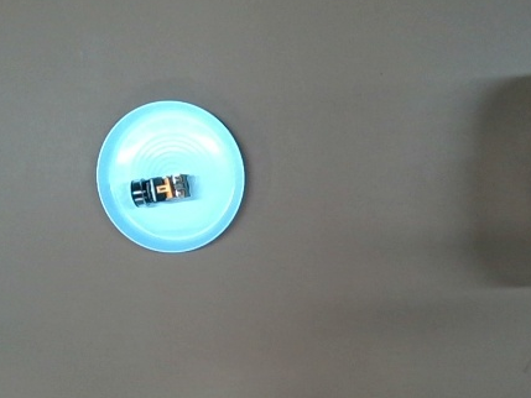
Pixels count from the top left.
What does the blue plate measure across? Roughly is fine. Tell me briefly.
roughly 18 cm
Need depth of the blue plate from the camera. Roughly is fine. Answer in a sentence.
It's 59 cm away.
